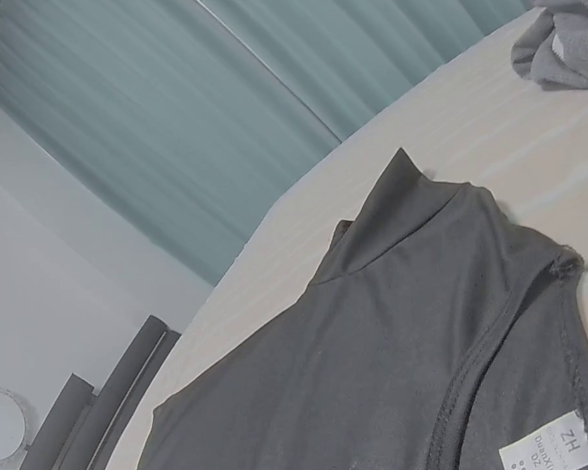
(1) Give the depth of the surface at (x=212, y=277) relative to the camera. A rough figure will do. Tell me briefly.
Solution: About 281 centimeters from the camera.
(2) Hey, which is nearer the camera, the surface at (x=414, y=237) or the surface at (x=376, y=468)? Tell me briefly.
Solution: Should be the surface at (x=376, y=468).
(3) Guess how far the surface at (x=575, y=51) is from the lens. A rough figure will do. Tell me briefly.
Solution: Around 21 centimeters.
(4) Checking: how far is the surface at (x=222, y=357) from my camera right now? A rough figure will do. Tell me briefly.
Solution: I'd estimate 46 centimeters.
